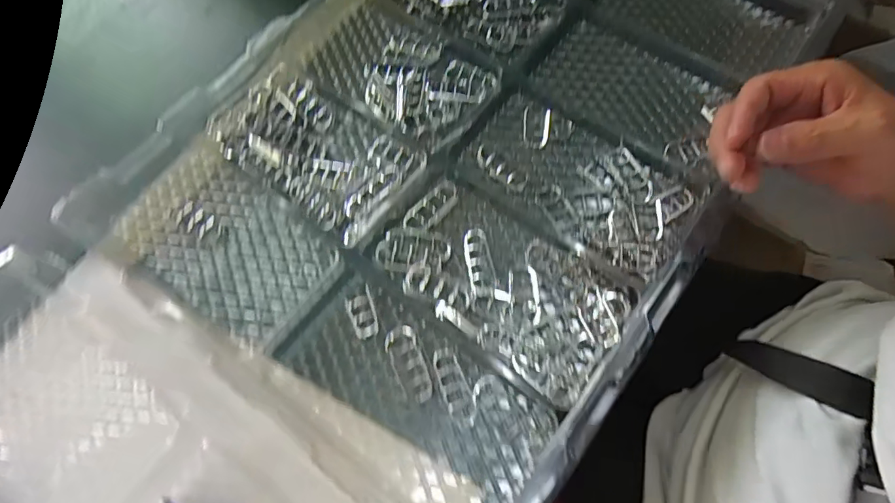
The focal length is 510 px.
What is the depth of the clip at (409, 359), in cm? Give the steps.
Endpoints: (395, 327), (422, 404)
Real size ≈ 5.9 cm
Size in pixels = √((422 - 395)² + (404 - 327)²) = 82 px
Depth = focal length · real size / size in pixels = 510 · 5.9 / 82 = 36.7 cm
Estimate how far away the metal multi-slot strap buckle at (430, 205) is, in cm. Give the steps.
Endpoints: (403, 228), (453, 183)
Real size ≈ 5.5 cm
Size in pixels = √((453 - 403)² + (228 - 183)²) = 67 px
Depth = focal length · real size / size in pixels = 510 · 5.5 / 67 = 41.9 cm
